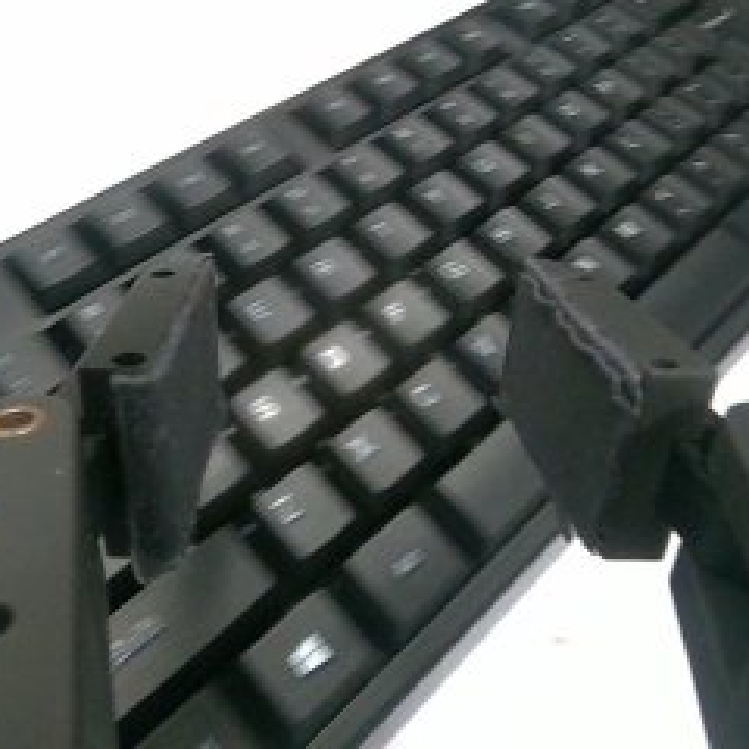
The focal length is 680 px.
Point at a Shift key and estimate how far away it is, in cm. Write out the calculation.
Pixel: (179, 628)
Opposite edges: (138, 593), (207, 669)
Span in pixels = √((207 - 138)² + (669 - 593)²) = 103 px
True span ≈ 1.7 cm
Distance from the camera = focal length · true span / span in pixels = 680 · 1.7 / 103 = 11.2 cm
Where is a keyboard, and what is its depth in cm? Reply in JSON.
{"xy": [650, 141], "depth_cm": 18.7}
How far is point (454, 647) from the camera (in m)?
0.132
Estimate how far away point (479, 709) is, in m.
0.127
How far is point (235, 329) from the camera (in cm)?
14.6
